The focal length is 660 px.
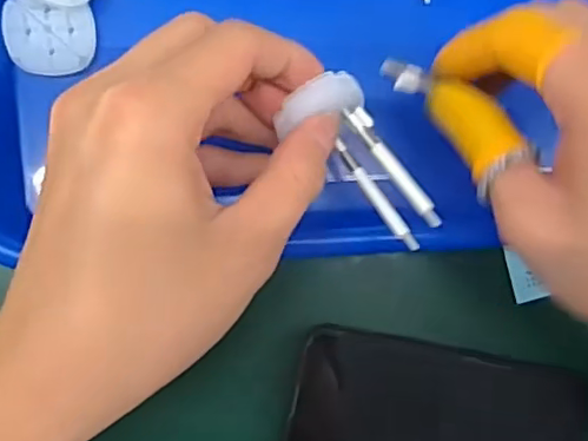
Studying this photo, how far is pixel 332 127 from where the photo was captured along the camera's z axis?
247 mm

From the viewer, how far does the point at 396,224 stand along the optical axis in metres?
0.247

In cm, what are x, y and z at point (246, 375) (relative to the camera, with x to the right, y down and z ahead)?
(-2.3, 7.6, 32.3)

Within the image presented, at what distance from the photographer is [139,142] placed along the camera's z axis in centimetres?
19.3

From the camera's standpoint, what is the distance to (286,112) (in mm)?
243

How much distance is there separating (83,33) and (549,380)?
0.873 ft

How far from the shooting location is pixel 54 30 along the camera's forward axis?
29.2cm

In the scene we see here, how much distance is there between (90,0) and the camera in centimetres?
29.5

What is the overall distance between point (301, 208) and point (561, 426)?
0.186 meters

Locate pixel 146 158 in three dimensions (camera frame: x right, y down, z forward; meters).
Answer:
(-0.041, -0.017, 0.195)

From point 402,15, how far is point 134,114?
0.166 m

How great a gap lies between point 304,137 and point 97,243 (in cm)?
8.0

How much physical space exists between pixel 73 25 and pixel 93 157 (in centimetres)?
12.4

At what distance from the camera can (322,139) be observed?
240mm

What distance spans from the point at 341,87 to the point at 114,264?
104mm

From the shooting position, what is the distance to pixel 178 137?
0.653 feet

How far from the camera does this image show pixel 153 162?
196 mm

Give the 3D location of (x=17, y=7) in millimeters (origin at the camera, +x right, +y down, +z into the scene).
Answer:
(-112, -86, 291)
